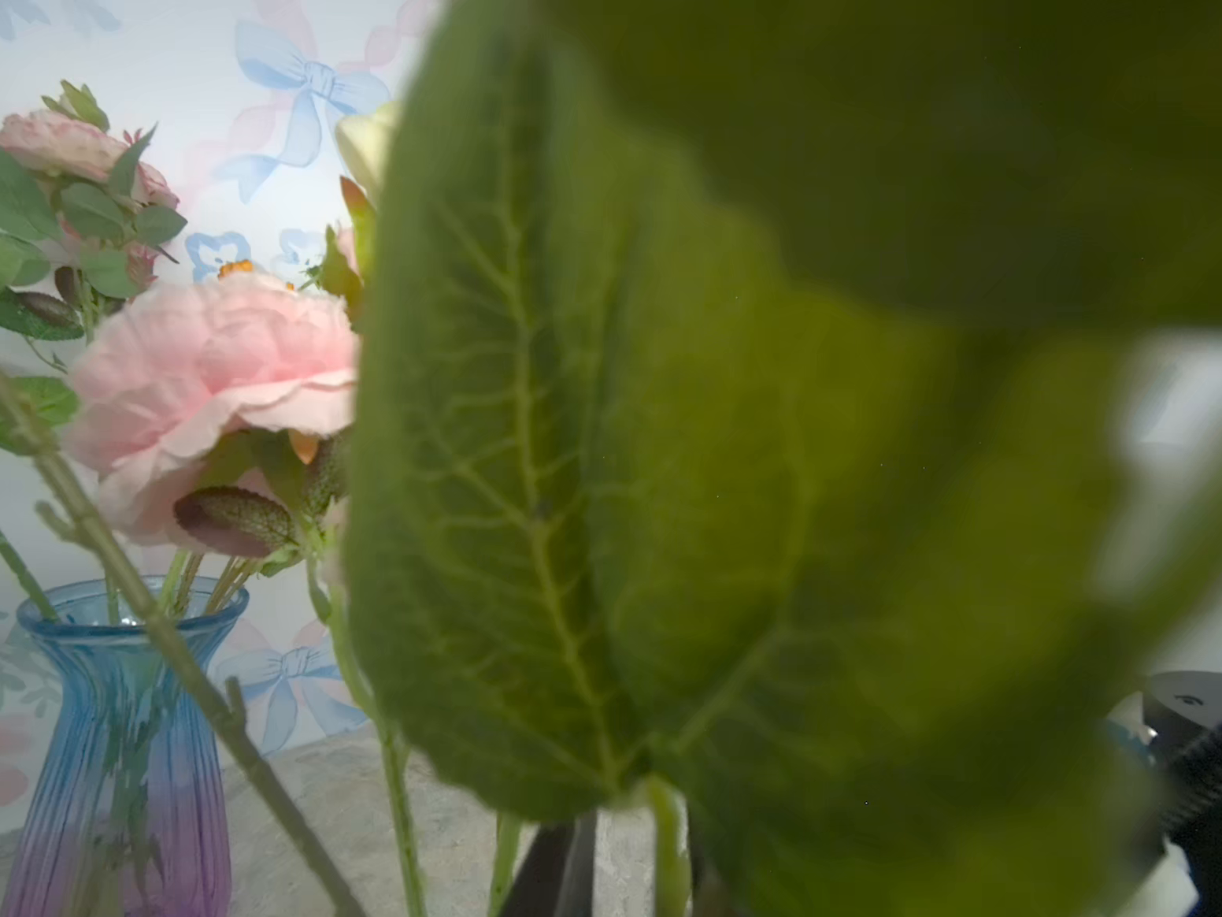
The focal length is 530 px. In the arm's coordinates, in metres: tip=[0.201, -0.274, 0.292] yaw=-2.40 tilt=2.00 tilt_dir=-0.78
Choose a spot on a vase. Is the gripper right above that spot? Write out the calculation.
Vase: pixel (120, 864)
Where the gripper would land: (636, 791)
Gap right in the image ≈ -0.278 m
Gap up in the image ≈ 0.209 m, after correcting for the viewing angle (in raw pixels, the point is below the landing spot)
Image right, in the arm's axes = (cos(yaw), sin(yaw)) = (cos(-2.40), sin(-2.40)) = (-0.737, -0.675)
Image up, in the arm's axes = (-sin(yaw), cos(yaw)) = (0.675, -0.737)
Move = gap right · image right + gap up · image up = -0.278 · (-0.737, -0.675) + 0.209 · (0.675, -0.737) = (0.346, 0.034) m
Goal = tip + move = (0.201, -0.274) + (0.346, 0.034) = (0.547, -0.240) m
Distance to move = √(0.346² + 0.034²) = 0.348 m
Lined up (within 0.02 m)? 0.348 ≥ 0.02, so no
